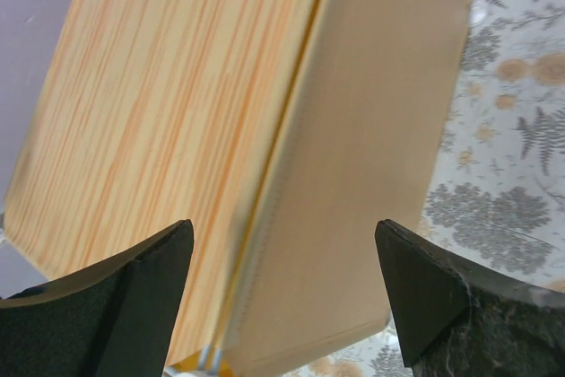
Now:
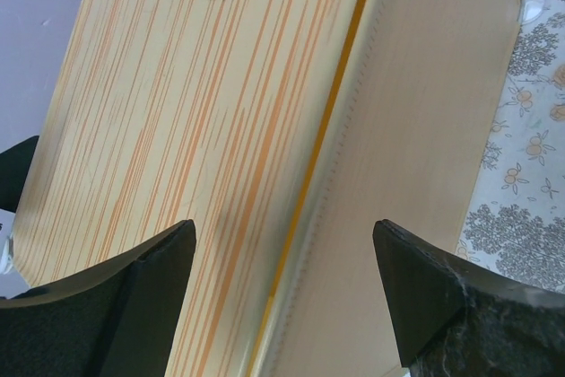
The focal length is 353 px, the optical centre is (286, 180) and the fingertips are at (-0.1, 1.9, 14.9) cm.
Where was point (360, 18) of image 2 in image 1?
[316, 12]
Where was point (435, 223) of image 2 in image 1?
[399, 202]
